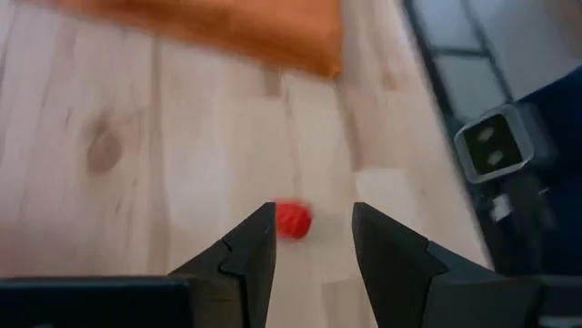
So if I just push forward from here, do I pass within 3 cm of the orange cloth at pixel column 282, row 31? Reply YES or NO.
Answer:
NO
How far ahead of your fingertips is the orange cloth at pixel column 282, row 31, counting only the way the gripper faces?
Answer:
Approximately 14.1 cm.
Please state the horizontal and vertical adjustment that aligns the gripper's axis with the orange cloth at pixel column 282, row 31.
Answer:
Left by 1.8 cm, up by 7.5 cm.
